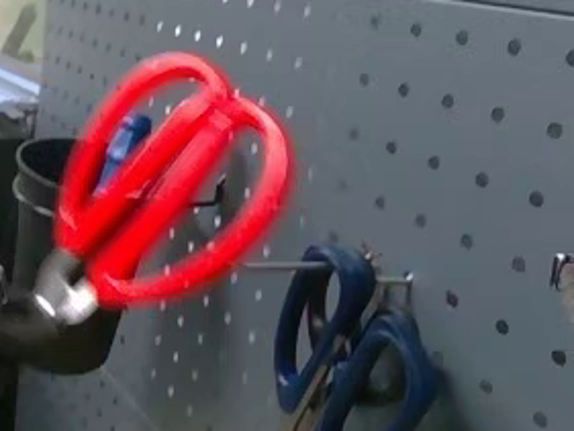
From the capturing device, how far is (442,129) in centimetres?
31.0

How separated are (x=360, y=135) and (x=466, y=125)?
5.6cm

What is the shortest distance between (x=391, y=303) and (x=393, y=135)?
6.8cm

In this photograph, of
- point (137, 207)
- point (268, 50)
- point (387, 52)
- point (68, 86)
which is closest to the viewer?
point (137, 207)

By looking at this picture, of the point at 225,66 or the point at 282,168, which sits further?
the point at 225,66

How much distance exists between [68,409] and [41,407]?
0.064 m

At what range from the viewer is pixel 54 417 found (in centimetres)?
68.7

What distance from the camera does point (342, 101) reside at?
0.355m

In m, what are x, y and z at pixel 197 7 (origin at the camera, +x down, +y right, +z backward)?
(-0.117, -0.051, -0.450)

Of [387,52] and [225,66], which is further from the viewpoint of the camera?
[225,66]

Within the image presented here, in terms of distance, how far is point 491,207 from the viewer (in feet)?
0.960

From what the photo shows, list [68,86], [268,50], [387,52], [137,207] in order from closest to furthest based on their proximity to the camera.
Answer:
[137,207] → [387,52] → [268,50] → [68,86]

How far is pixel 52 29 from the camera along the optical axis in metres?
0.629

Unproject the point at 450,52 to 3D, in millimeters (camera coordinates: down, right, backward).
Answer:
(-61, 60, -306)

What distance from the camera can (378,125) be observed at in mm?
336

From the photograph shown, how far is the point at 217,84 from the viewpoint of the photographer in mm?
281

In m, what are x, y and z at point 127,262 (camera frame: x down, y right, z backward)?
(0.015, -0.053, -0.261)

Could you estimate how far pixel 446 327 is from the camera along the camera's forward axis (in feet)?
1.023

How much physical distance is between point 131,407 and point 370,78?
12.75 inches

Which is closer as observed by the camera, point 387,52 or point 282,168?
point 282,168

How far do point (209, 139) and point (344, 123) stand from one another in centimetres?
11.1

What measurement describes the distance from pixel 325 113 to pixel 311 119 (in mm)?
10

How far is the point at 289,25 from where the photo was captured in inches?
15.09
